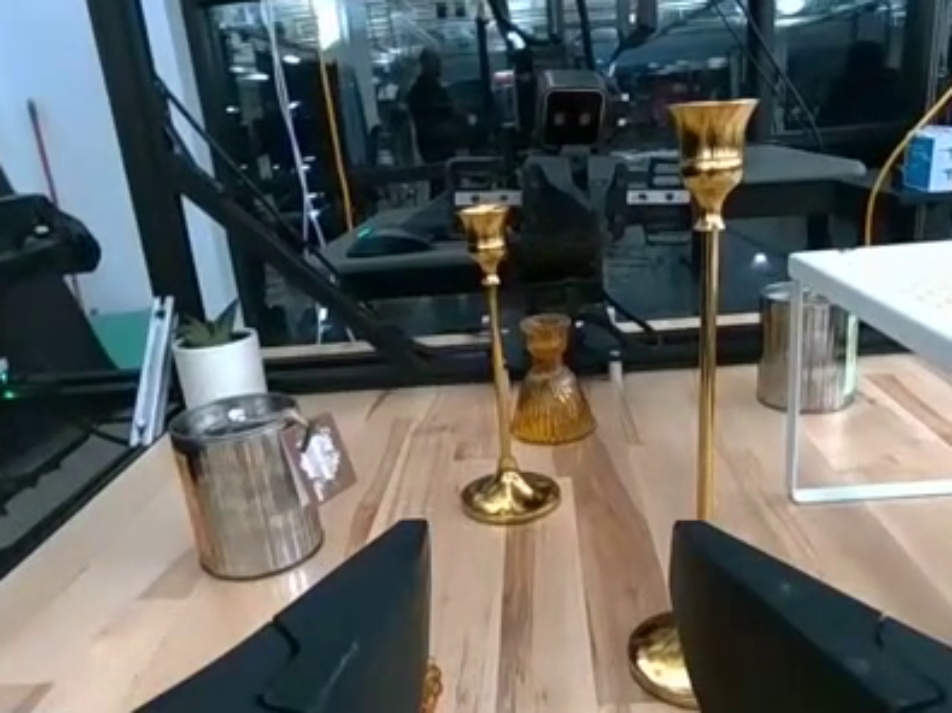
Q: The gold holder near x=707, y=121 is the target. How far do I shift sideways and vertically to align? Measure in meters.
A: Right by 0.064 m / up by 0.056 m
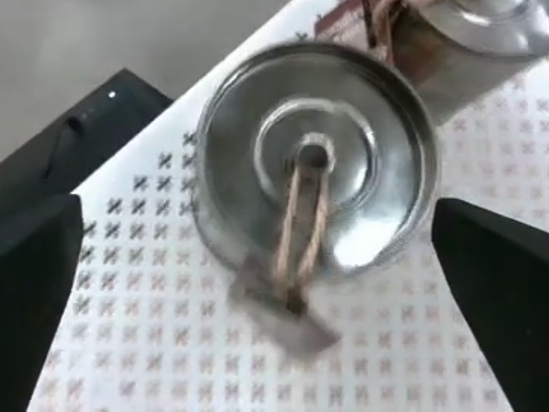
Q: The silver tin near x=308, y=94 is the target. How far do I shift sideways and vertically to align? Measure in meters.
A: Right by 0.018 m / up by 0.018 m
